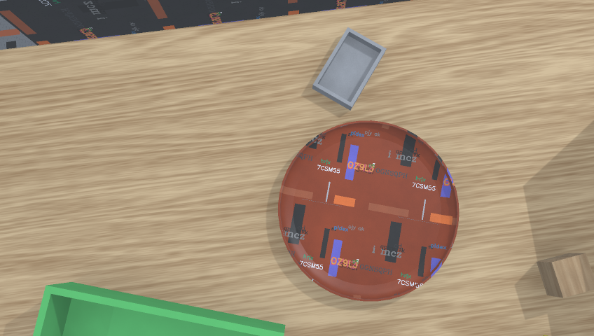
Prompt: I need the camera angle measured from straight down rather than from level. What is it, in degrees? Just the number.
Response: 9

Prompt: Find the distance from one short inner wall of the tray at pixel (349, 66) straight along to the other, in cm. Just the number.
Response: 6.7

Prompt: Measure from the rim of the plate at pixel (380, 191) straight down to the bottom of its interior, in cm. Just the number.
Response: 1.1

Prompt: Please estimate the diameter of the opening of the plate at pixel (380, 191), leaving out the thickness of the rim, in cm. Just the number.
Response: 18.2

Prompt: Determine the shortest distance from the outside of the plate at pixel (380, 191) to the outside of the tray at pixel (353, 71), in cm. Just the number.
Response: 1.6

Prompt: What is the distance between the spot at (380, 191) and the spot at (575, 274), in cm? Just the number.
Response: 20.5

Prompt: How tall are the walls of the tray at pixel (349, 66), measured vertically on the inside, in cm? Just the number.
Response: 1.1

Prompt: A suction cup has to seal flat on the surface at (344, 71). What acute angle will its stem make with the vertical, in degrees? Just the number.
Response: 0

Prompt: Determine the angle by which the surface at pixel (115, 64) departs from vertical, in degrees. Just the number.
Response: 90

